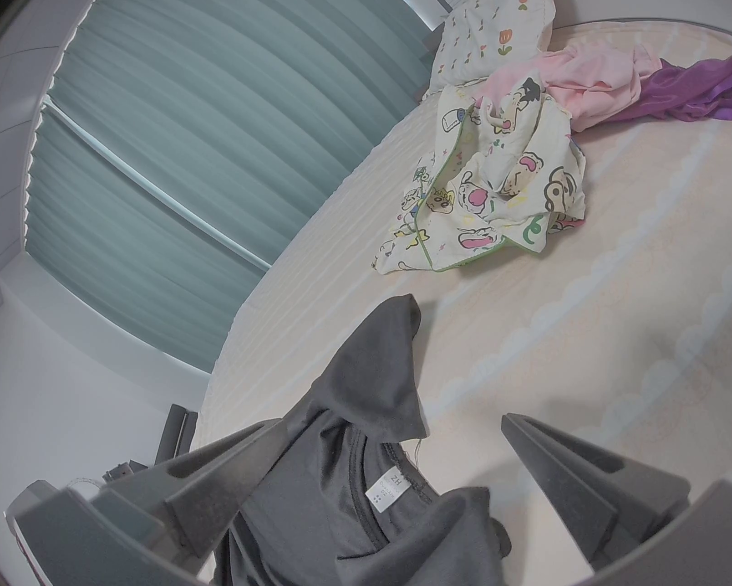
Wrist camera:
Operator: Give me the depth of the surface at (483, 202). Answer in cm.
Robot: approximately 18.7 cm
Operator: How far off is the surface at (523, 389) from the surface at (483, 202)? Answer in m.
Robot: approximately 0.156 m
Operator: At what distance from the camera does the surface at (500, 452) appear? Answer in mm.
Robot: approximately 112 mm
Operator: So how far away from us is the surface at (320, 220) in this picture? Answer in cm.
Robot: approximately 91.4 cm
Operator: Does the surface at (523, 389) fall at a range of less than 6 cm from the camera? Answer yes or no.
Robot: no
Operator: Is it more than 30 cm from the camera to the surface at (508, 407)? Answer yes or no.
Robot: no
